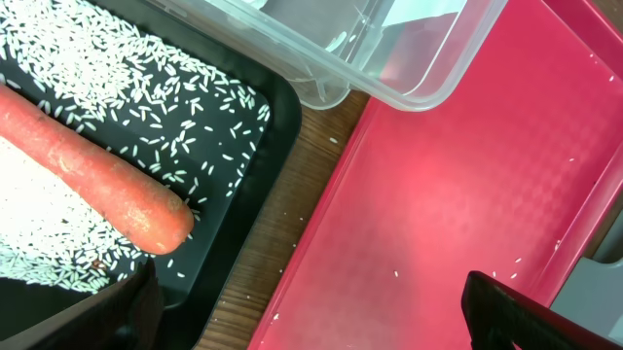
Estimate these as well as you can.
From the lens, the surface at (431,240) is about 11 in away.
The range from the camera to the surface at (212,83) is 8 in.
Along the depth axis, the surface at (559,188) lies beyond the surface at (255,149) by 4 in.
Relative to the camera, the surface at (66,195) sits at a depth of 7 in.
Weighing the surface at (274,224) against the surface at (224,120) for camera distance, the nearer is the surface at (224,120).
